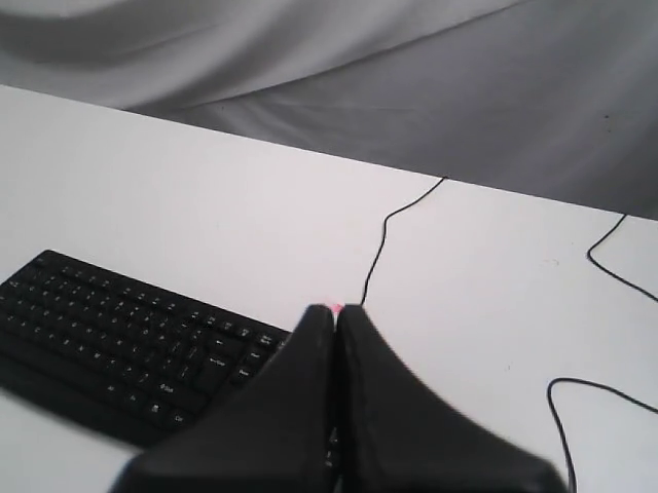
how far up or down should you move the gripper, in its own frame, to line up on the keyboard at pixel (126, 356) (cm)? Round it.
down 20 centimeters
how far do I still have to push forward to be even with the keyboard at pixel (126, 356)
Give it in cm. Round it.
29 centimeters
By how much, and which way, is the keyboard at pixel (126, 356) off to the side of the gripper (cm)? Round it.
left 18 centimeters
